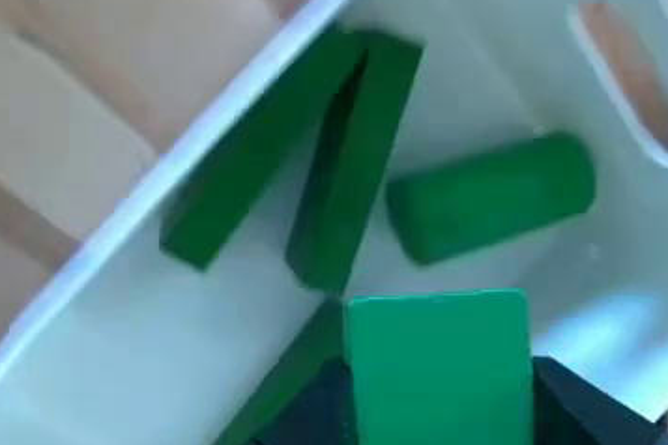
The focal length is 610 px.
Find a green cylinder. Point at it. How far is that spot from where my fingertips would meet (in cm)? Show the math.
Where the fingertips would meet: at (439, 387), depth ≈ 10.9 cm
Green cylinder: at (491, 191), depth ≈ 19.1 cm
Ahead = object depth - fingertip depth = 19.1 - 10.9 = 8.2 cm
Right of the fingertips ≈ 2.4 cm
Down from the fingertips ≈ -4.7 cm
Straight-line distance = √(ahead² + right² + down²) = √(8.2² + 2.4² + (-4.7)²) = 9.8 cm
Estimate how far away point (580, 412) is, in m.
0.082
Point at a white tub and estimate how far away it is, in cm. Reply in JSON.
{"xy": [650, 223], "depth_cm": 19.8}
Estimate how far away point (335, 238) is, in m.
0.180
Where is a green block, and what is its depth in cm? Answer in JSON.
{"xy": [438, 365], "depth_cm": 9.7}
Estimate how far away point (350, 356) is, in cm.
9.7
